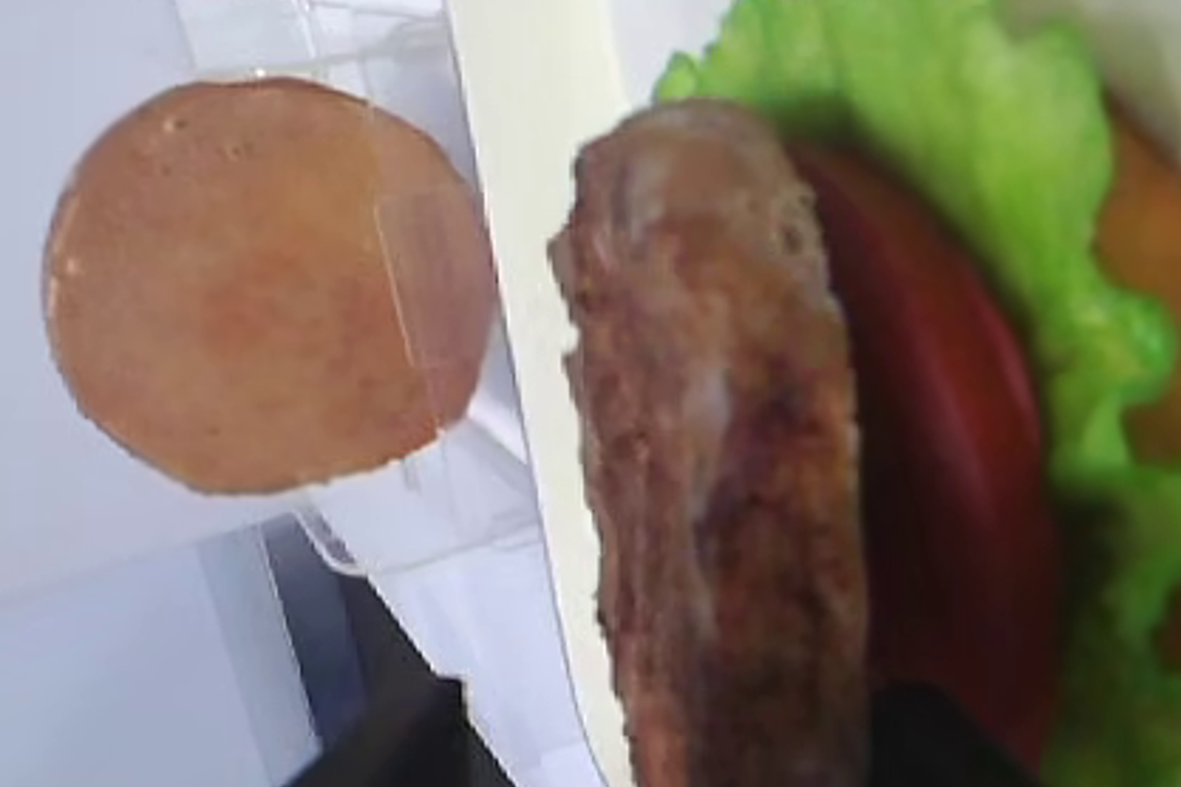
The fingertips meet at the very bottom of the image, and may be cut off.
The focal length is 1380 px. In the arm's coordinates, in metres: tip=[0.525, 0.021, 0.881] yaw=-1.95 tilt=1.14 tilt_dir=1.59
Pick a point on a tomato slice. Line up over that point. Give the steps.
Tomato slice: at (961, 496)
Going straight down, the gripper lands at: (688, 746)
Error right in the image ≈ -0.003 m
Error up in the image ≈ 0.016 m
Image right, in the arm's axes = (cos(yaw), sin(yaw)) = (cos(-1.95), sin(-1.95)) = (-0.370, -0.929)
Image up, in the arm's axes = (-sin(yaw), cos(yaw)) = (0.929, -0.370)
Move = error right * image right + error up * image up = -0.003 * (-0.370, -0.929) + 0.016 * (0.929, -0.370) = (0.016, -0.003) m
New position = tip + move = (0.525, 0.021) + (0.016, -0.003) = (0.541, 0.018) m
Length of the move = sqrt(0.016^2 + (-0.003)^2) = 0.016 m
Lined up to begin with (within 0.02 m)? 0.016 < 0.02, so yes
